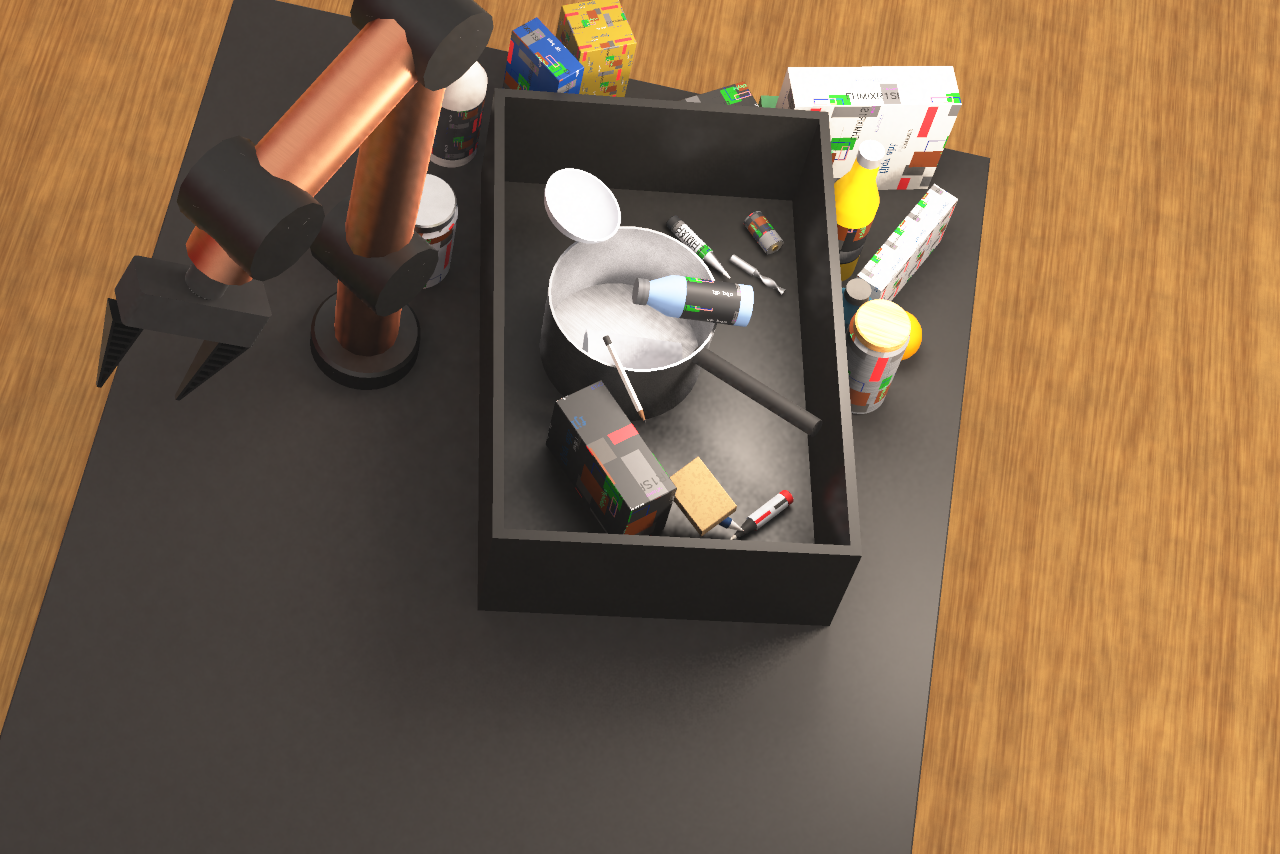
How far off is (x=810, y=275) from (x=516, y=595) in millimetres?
554

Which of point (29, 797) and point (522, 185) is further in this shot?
point (522, 185)

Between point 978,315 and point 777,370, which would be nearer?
point 777,370

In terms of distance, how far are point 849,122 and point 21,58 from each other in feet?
5.495

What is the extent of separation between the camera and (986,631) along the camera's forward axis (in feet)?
13.198

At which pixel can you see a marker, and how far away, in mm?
(765, 513), 3059 mm

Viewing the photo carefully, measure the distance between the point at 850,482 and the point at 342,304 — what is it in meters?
0.607

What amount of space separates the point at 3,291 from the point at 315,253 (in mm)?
1281

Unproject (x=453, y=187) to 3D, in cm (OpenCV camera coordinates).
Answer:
(-22.8, -29.3, 325.6)

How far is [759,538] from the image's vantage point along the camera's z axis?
3062mm

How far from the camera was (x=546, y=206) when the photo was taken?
10.040ft

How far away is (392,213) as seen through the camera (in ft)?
9.330

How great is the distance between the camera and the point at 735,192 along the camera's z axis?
10.825 feet

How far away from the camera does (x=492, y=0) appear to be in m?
4.509

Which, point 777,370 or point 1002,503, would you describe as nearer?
point 777,370

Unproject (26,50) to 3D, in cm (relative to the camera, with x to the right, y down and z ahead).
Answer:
(-99.3, -60.9, 431.4)

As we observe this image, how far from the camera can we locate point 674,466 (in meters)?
3.095

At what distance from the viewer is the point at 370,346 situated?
3.054m
